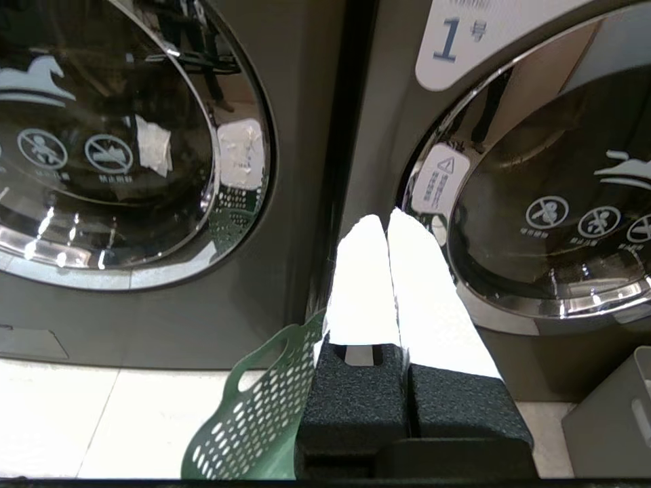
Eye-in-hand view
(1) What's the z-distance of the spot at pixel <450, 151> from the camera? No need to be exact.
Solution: 49 cm
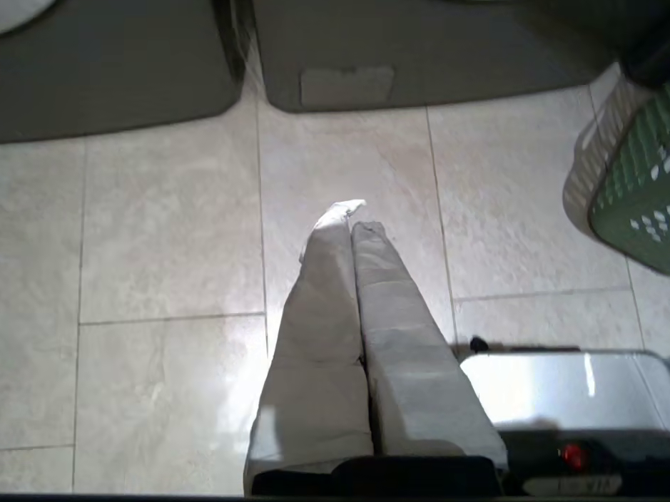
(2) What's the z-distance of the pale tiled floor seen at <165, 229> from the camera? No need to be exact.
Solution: 85 cm
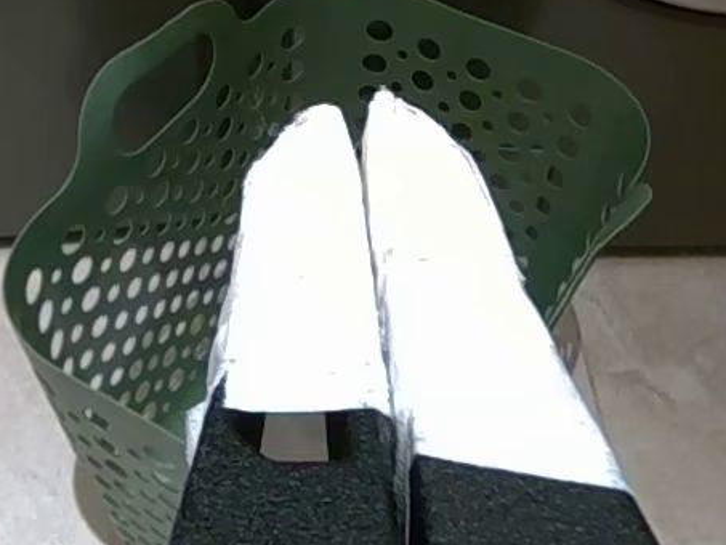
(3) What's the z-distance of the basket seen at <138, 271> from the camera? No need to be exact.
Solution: 70 cm
